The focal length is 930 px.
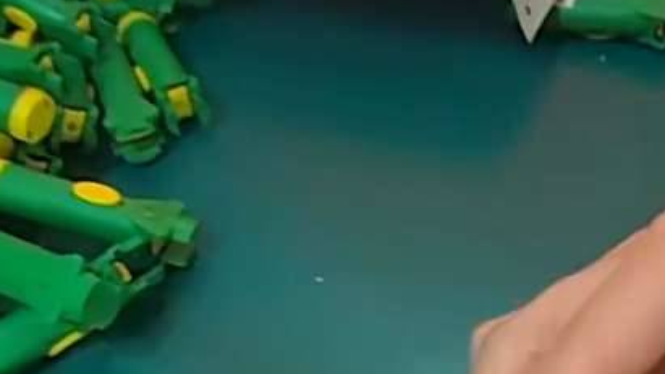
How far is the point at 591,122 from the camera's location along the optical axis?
0.427 meters

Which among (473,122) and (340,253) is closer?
(473,122)

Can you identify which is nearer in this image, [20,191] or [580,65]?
[20,191]

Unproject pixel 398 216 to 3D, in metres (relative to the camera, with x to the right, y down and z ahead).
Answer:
(0.034, 0.015, 0.473)

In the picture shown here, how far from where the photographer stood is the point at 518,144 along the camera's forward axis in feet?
1.449

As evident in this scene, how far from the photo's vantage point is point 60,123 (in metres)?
0.395

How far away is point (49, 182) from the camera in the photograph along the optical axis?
1.139 ft

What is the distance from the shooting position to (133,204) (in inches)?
13.54

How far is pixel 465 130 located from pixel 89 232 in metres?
0.186

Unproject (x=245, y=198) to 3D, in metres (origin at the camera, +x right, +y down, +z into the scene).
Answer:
(-0.043, 0.006, 0.463)

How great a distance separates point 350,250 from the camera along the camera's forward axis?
0.482 meters

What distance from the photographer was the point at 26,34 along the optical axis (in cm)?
41.5

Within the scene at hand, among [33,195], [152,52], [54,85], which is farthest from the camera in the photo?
[152,52]

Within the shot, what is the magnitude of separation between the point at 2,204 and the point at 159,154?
7.0cm

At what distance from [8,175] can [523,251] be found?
0.256m

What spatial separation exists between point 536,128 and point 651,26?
0.068 metres

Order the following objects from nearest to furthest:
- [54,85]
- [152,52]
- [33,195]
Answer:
[33,195]
[54,85]
[152,52]

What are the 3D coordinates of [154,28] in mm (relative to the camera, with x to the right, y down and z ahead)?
(-84, -75, 439)

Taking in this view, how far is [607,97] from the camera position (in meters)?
0.420

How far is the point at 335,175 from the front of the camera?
0.464m

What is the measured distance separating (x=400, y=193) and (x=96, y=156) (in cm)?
15.1

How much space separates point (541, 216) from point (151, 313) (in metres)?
0.214

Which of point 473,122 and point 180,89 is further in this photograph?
point 473,122
